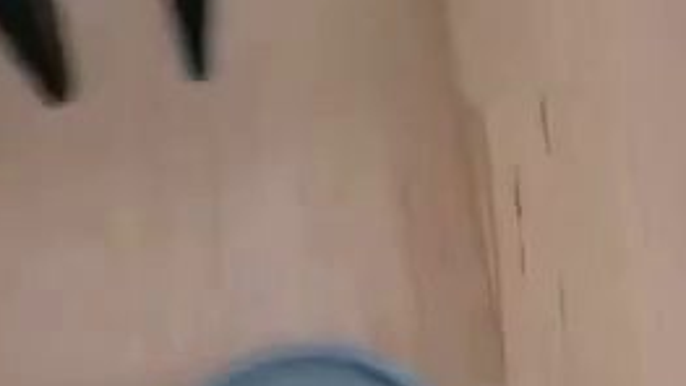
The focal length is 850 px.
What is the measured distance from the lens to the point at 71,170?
20.1cm

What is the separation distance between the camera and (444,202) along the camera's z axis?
0.213 m

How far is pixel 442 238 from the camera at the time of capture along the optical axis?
0.689 ft

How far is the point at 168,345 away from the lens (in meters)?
0.193

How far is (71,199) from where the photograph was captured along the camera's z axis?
0.199 metres

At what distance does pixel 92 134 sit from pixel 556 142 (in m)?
0.116

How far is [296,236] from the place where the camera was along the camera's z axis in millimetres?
205

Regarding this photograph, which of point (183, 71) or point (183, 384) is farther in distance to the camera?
point (183, 71)

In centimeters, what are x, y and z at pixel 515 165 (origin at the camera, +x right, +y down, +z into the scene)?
(4.3, -0.6, 21.8)

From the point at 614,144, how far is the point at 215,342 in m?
0.114

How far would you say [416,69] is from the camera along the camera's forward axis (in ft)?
0.728

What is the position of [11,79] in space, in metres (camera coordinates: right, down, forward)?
(-0.080, -0.027, 0.205)

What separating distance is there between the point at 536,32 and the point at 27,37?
134 millimetres

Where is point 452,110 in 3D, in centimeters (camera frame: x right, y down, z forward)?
(2.7, -2.0, 22.0)

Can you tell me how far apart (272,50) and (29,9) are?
0.083m

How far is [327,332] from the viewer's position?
0.199m

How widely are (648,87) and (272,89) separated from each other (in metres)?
0.098

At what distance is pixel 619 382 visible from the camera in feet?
0.676

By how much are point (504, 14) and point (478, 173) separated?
44 mm
